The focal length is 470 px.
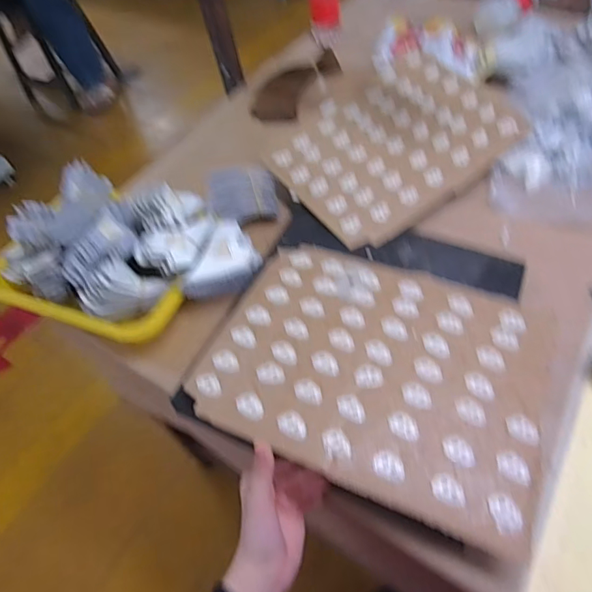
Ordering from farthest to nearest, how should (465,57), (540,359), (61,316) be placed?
(465,57) > (61,316) > (540,359)

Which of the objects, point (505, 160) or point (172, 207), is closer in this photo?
point (172, 207)

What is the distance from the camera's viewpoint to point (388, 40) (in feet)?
2.419

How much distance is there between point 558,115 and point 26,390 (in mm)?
1409

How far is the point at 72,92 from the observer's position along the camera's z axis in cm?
203.8

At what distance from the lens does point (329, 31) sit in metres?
0.871

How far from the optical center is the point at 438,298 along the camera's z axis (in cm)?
50.1

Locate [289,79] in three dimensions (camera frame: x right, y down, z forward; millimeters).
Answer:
(-10, -375, 788)

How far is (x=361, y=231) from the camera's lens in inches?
22.56

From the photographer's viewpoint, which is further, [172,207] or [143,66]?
[143,66]

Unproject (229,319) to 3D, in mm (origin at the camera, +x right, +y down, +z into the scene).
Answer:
(-70, 25, 517)

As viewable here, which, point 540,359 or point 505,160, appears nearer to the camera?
point 540,359

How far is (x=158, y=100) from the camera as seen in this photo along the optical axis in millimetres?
2157

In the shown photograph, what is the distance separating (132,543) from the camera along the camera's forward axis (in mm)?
1081

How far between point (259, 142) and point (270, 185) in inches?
3.65

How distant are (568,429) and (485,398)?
0.296 feet

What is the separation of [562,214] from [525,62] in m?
0.313

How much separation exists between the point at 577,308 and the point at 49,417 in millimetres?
1253

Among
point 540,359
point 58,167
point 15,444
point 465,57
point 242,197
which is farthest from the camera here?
point 58,167

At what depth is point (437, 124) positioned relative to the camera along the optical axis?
0.635 metres

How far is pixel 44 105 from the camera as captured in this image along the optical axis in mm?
2102

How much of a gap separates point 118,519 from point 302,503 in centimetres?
81.4

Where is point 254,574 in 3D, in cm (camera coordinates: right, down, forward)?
(-3.3, 23.1, 41.2)
